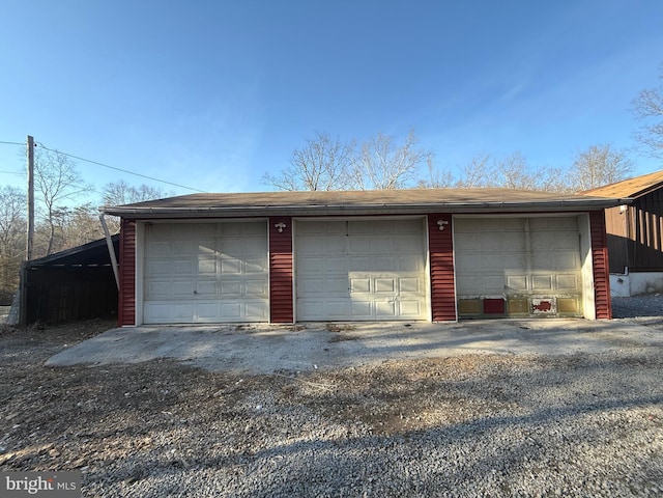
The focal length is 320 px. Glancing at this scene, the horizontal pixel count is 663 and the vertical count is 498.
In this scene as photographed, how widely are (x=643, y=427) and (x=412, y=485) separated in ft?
7.07

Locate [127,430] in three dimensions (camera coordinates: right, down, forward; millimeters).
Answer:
(-1767, 1569, 2764)

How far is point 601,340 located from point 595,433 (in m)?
3.55

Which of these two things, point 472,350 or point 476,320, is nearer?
point 472,350

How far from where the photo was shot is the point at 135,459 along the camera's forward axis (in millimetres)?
2350

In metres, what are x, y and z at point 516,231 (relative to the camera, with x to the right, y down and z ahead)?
(4.11, -0.38, 7.07)

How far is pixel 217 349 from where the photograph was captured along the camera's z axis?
17.3 feet

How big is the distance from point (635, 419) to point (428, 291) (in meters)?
4.14

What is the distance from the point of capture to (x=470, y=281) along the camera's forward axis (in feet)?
23.2

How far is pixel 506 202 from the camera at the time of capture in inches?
248

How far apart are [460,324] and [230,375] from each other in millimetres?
4708

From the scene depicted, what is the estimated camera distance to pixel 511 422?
9.01 ft

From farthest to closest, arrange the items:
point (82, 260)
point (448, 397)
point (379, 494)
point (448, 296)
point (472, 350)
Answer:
point (82, 260) > point (448, 296) > point (472, 350) > point (448, 397) > point (379, 494)

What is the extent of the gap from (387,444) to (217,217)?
5695 mm

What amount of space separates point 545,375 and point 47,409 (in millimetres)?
5481

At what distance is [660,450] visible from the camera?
2314 mm

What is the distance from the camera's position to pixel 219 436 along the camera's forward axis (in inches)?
104

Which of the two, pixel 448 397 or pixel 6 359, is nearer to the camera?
pixel 448 397

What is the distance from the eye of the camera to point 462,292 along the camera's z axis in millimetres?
7062

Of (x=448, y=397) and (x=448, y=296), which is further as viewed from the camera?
(x=448, y=296)

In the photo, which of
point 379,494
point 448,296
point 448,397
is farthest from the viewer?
point 448,296

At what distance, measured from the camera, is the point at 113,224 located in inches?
1133

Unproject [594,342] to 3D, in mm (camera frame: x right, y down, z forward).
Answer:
(4249, 1517, 5152)
